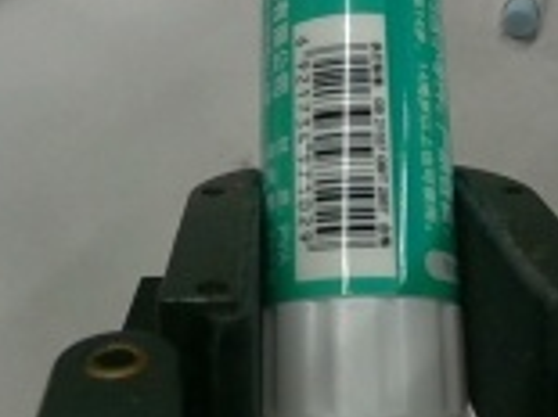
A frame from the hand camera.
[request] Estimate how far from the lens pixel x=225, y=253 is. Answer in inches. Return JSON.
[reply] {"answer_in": 3.0}
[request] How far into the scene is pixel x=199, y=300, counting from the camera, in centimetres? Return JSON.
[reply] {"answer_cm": 6.8}
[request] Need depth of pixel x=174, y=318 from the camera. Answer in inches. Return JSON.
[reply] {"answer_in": 2.7}
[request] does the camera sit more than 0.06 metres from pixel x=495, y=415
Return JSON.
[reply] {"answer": true}
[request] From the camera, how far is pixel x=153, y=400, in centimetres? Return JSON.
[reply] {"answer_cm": 6.2}
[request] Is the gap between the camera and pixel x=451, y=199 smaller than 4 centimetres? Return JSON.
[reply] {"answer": false}
